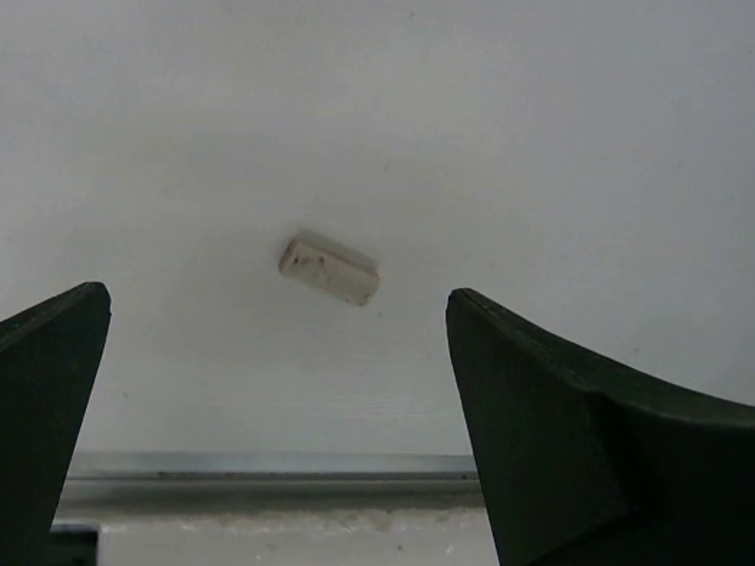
width across the beige eraser at x=330, y=268 = 0.027 m
the beige eraser at x=330, y=268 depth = 0.308 m
